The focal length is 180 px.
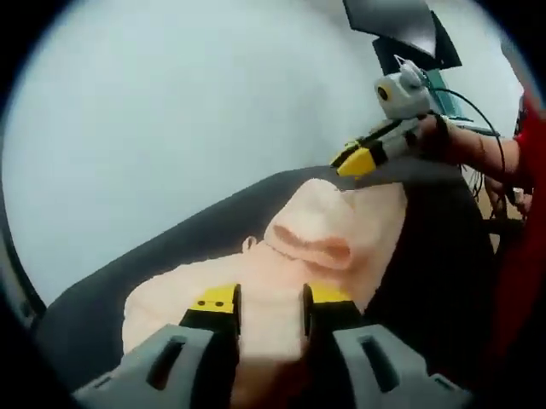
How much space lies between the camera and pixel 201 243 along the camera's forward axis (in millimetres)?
320

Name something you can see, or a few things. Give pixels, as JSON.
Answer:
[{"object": "peach towel", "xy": [316, 230]}, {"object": "dark monitor", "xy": [400, 30]}, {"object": "dark grey table", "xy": [102, 290]}]

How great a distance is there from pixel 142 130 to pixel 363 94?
2.051 m

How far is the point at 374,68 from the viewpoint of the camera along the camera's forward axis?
5.189 ft

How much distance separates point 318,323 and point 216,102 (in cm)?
73.7

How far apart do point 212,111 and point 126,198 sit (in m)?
0.436

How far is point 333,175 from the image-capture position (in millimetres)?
491

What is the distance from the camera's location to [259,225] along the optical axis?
32.3cm

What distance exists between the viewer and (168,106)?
469 millimetres

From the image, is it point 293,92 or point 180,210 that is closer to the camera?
point 180,210

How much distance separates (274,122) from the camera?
79.4 centimetres

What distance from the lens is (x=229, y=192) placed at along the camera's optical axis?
26.14 inches

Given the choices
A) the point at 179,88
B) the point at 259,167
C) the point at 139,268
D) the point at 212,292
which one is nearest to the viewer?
the point at 212,292

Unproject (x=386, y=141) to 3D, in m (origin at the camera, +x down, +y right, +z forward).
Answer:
(-0.077, 0.134, 0.183)

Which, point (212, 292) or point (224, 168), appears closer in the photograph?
point (212, 292)

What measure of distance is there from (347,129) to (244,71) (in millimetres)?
948

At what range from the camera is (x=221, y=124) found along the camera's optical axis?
24.40 inches

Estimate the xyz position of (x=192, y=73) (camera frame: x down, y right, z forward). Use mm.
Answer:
(-503, -330, 503)
